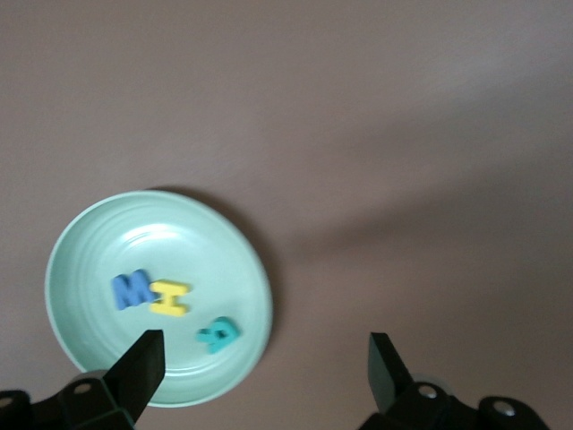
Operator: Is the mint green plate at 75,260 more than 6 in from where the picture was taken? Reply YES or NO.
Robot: YES
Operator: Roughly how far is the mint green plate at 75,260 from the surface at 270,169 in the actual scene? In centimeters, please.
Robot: 19.5 cm
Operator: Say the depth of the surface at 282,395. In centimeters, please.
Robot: 33.5 cm
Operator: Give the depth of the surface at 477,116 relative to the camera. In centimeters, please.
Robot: 27.5 cm
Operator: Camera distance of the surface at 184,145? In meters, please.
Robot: 0.298 m
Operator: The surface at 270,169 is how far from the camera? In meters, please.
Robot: 0.296 m
